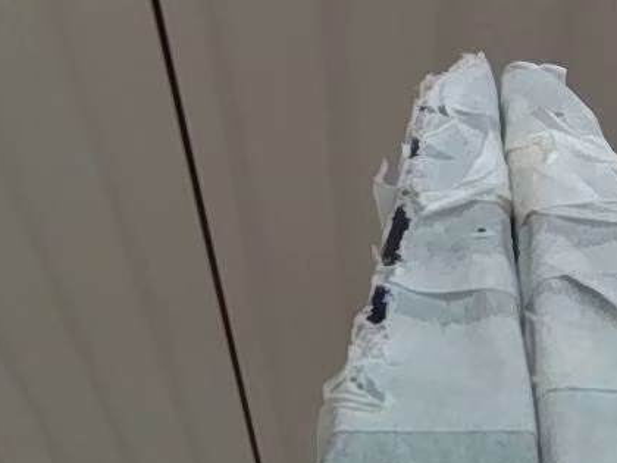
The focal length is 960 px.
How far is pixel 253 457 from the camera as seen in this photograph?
0.614 m

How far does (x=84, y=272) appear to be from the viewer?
48.9 cm

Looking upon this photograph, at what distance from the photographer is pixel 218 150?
417 mm

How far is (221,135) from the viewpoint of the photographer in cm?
41.1

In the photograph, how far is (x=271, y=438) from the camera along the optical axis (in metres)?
0.592

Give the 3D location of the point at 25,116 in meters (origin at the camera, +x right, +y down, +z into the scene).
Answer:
(-0.117, -0.049, 0.416)

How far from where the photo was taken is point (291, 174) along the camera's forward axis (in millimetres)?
423

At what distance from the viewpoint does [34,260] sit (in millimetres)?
488

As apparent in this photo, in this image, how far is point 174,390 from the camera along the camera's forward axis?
560mm

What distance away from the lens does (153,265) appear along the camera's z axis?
0.480 meters

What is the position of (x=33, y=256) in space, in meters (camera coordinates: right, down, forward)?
(-0.130, 0.011, 0.484)

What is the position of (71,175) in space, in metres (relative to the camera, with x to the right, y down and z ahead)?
(-0.103, -0.026, 0.438)
